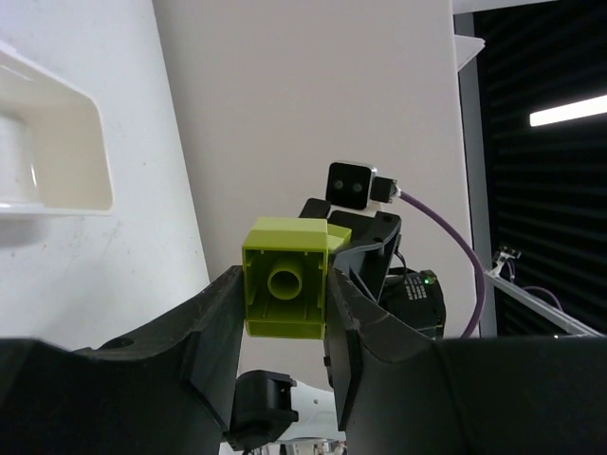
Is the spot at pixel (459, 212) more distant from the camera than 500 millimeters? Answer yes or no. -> Yes
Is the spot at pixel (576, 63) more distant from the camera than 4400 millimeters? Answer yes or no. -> No
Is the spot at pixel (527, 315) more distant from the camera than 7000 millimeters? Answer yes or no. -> No
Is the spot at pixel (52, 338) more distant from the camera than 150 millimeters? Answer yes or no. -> Yes
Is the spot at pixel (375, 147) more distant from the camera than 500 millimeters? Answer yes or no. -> Yes
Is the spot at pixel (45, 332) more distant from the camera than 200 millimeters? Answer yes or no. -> Yes
